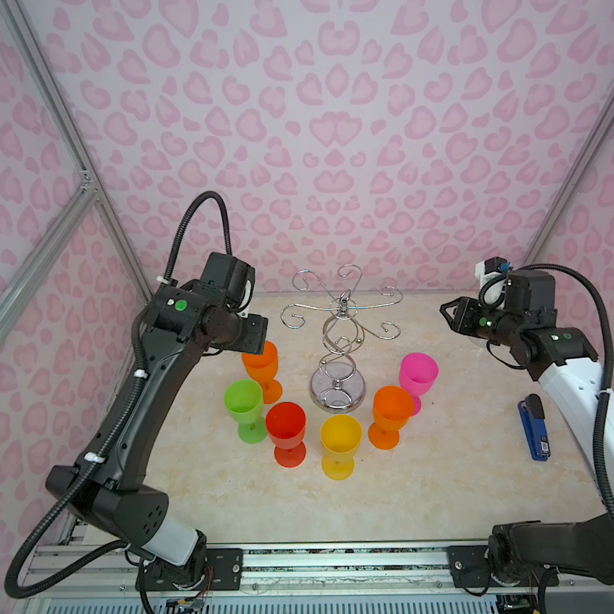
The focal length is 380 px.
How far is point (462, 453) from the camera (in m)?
0.912
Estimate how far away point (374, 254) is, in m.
1.151
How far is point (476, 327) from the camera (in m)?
0.677
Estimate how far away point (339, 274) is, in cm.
82.5
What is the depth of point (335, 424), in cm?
77.5
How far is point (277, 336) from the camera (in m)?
1.116
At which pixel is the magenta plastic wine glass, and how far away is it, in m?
(418, 372), 0.897 m
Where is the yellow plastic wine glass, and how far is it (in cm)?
(341, 435), 81.4 cm
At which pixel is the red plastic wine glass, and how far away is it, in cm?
(288, 423), 79.5 cm
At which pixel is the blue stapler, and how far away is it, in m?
(532, 409), 0.920 m
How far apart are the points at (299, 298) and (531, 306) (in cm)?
75.2
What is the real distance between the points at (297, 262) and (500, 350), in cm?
64.4
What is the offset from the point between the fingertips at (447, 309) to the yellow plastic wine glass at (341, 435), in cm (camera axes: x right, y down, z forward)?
-21.6, 26.6, 2.9
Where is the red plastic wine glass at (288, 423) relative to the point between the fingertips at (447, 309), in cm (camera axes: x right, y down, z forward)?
-32.7, 23.6, 1.0
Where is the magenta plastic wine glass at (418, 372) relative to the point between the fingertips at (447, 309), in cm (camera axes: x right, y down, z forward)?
-3.0, 14.4, 11.3
